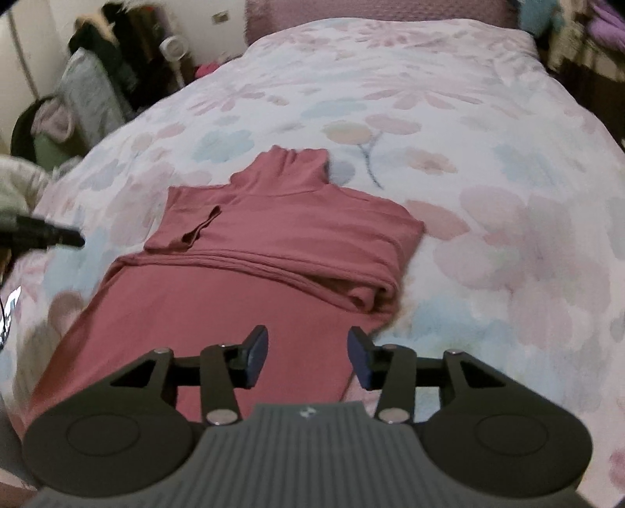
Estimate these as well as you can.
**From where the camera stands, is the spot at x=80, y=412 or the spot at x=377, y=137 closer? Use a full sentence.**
Looking at the spot at x=80, y=412 and the spot at x=377, y=137, what sits nearer the lens is the spot at x=80, y=412.

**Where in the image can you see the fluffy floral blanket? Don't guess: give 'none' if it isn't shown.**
x=508, y=234

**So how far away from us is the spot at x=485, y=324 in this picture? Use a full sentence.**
Relative to the camera, the spot at x=485, y=324 sits at a depth of 0.237 meters.

